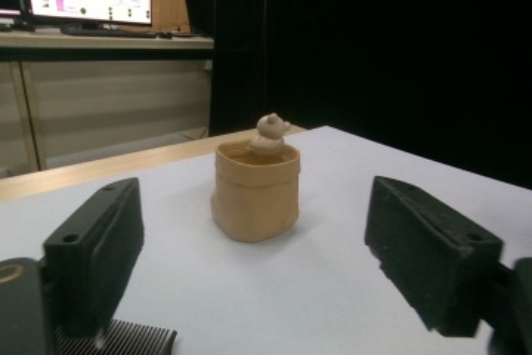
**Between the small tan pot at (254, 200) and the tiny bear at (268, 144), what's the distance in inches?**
about 2.4in

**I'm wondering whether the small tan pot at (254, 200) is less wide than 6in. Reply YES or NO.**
YES

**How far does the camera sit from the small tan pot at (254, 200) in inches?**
about 10.7in

